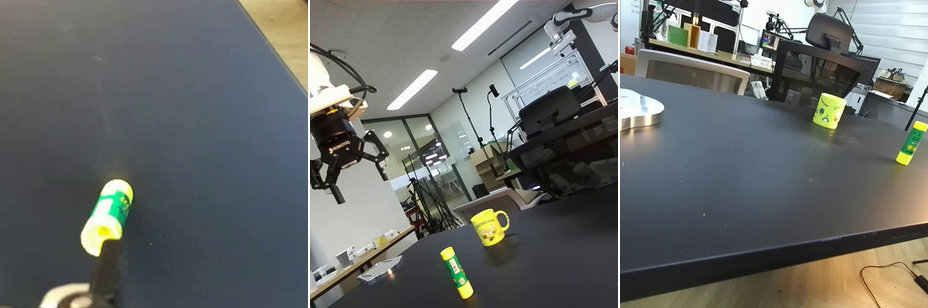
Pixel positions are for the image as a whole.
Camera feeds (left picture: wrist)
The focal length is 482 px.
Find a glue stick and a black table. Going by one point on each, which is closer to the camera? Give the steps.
Glue stick: at (108, 217), depth ≈ 38.9 cm
Black table: at (172, 109), depth ≈ 45.6 cm
Comparison: 38.9 < 45.6
Closer to the camera: glue stick
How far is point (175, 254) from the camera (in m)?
0.509
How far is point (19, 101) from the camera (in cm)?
45.8
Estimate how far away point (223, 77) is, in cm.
44.4
